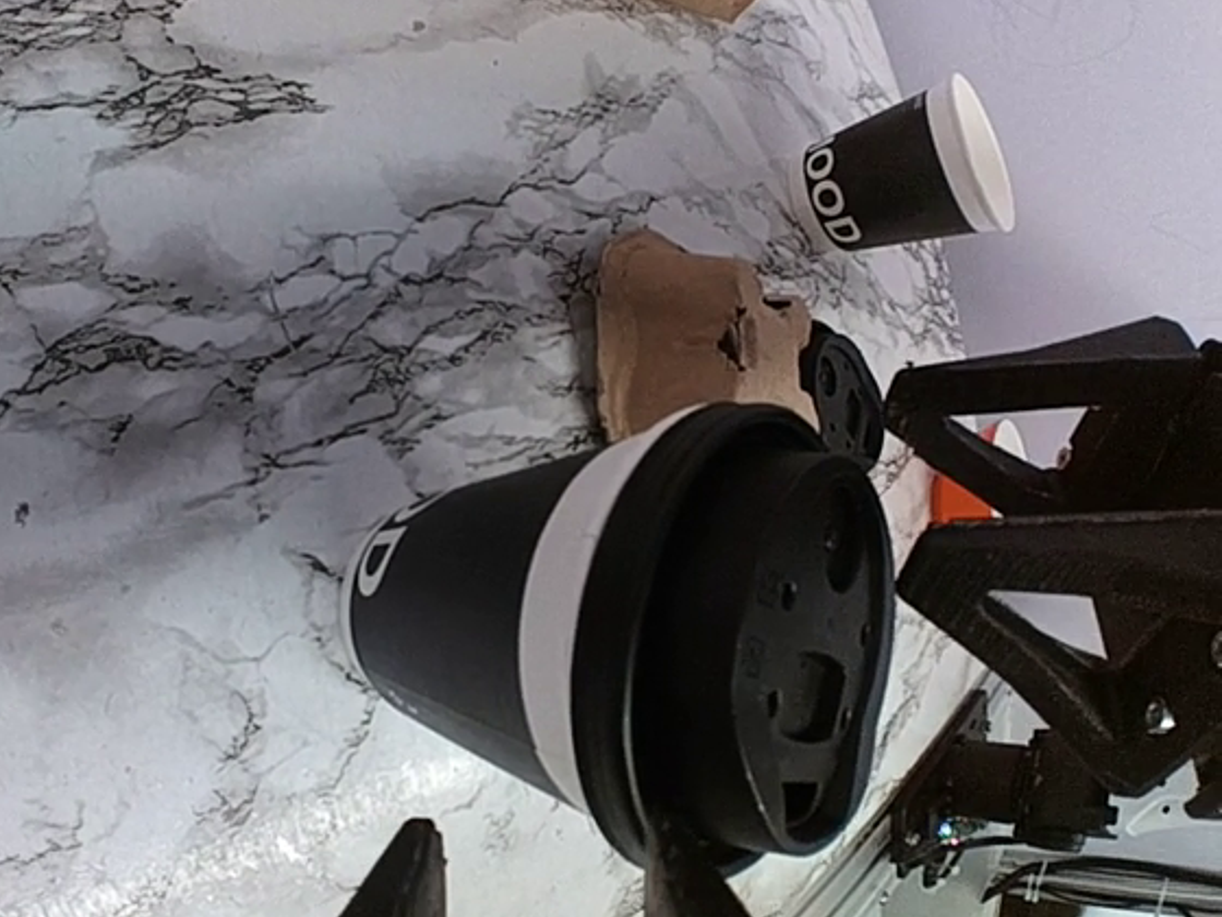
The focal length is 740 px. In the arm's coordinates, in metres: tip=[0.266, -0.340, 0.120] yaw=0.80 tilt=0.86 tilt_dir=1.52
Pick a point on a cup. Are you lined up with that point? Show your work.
Cup: at (919, 171)
Where the gripper would land if it went straight down: (265, 703)
Error right in the image ≈ 0.272 m
Error up in the image ≈ 0.214 m
Image right, in the arm's axes = (cos(yaw), sin(yaw)) = (cos(0.80), sin(0.80)) = (0.697, 0.717)
Image up, in the arm's axes = (-sin(yaw), cos(yaw)) = (-0.717, 0.697)
Move = error right × image right + error up × image up = 0.272 × (0.697, 0.717) + 0.214 × (-0.717, 0.697) = (0.036, 0.344) m
New position = tip + move = (0.266, -0.340) + (0.036, 0.344) = (0.302, 0.004) m
Length of the move = √(0.036² + 0.344²) = 0.346 m
Lined up (within 0.02 m)? 0.346 ≥ 0.02, so no
